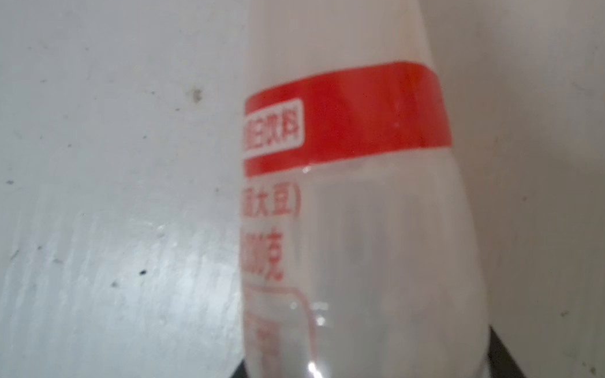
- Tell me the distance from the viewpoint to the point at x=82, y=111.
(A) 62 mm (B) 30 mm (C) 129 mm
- C
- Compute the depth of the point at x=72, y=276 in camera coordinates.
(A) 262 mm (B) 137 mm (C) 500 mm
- B
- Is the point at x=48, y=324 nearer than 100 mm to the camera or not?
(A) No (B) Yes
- A
